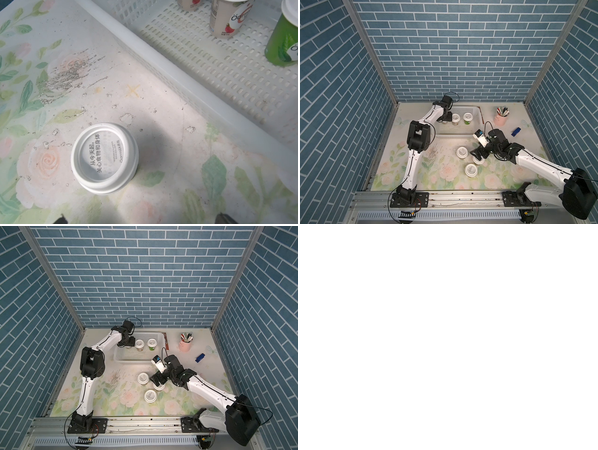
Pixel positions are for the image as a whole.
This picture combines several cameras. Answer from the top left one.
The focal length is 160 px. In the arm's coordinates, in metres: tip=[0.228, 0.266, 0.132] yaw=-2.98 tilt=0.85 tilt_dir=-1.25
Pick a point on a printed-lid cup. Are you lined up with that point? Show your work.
Printed-lid cup: at (105, 158)
Where the gripper would land if lowered vertically: (155, 209)
Offset right in the picture ≈ -0.046 m
Offset up in the picture ≈ 0.048 m
Picture right, in the arm's axes = (cos(yaw), sin(yaw)) = (cos(-2.98), sin(-2.98)) = (-0.987, -0.161)
Picture up, in the arm's axes = (-sin(yaw), cos(yaw)) = (0.161, -0.987)
Move = offset right × picture right + offset up × picture up = -0.046 × (-0.987, -0.161) + 0.048 × (0.161, -0.987) = (0.053, -0.040) m
Goal = tip + move = (0.228, 0.266) + (0.053, -0.040) = (0.281, 0.226) m
Distance to move = √(0.053² + (-0.040)²) = 0.066 m
Lined up (within 0.02 m)? 0.066 ≥ 0.02, so no
